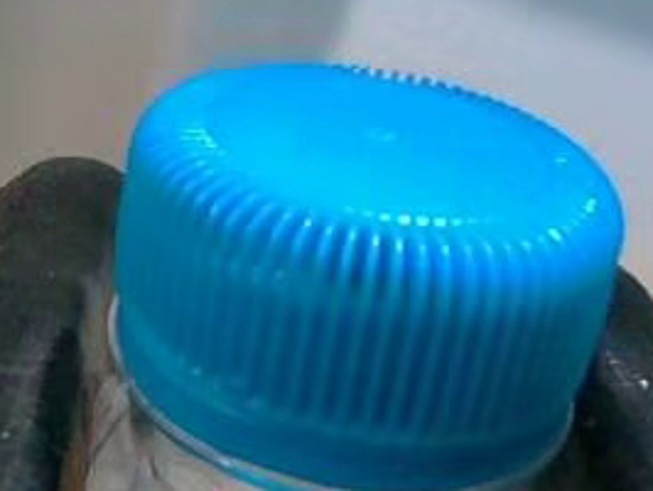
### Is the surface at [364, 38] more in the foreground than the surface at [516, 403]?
no

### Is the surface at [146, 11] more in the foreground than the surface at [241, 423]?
no

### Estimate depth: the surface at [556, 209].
6.5 centimeters

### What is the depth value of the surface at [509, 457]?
6.6 centimeters

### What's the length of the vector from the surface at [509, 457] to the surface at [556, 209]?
1.6 centimeters

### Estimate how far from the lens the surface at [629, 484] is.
6.7 centimeters

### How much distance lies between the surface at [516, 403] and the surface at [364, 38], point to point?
19.4 centimeters

